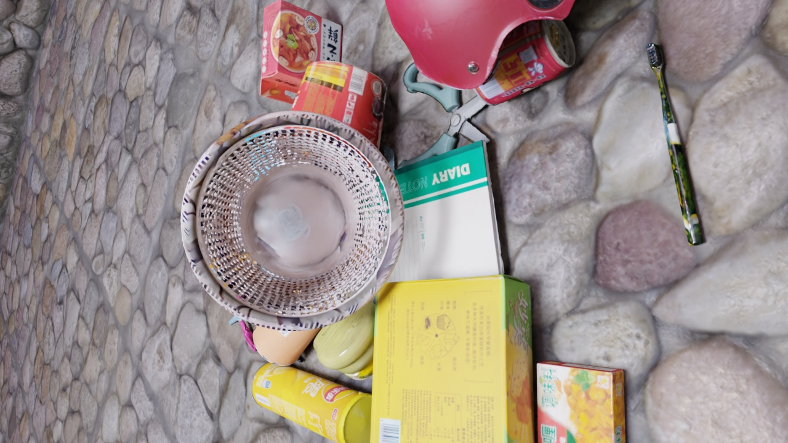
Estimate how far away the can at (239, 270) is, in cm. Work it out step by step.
Opposite edges: (212, 271), (263, 267)
Physical span across the view ≈ 8.4 cm
Apparent span = sqrt((263 - 212)^2 + (271 - 267)^2) = 51 px
Focal length ≈ 560 px
Depth = focal length * physical span / apparent span = 560 * 8.4 / 51 = 92.2 cm
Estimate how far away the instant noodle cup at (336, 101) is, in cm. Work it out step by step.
Opposite edges: (301, 81), (383, 118)
Physical span across the view ≈ 11.8 cm
Apparent span = sqrt((383 - 301)^2 + (118 - 81)^2) = 90 px
Depth = focal length * physical span / apparent span = 560 * 11.8 / 90 = 73.4 cm
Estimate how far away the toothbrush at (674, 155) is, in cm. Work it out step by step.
Opposite edges: (653, 43), (697, 245)
Physical span across the view ≈ 18.0 cm
Apparent span = sqrt((697 - 653)^2 + (245 - 43)^2) = 207 px
Depth = focal length * physical span / apparent span = 560 * 18.0 / 207 = 48.7 cm
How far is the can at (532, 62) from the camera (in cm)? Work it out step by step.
Opposite edges: (475, 90), (574, 42)
Physical span across the view ≈ 11.2 cm
Apparent span = sqrt((574 - 475)^2 + (90 - 42)^2) = 110 px
Depth = focal length * physical span / apparent span = 560 * 11.2 / 110 = 57.0 cm
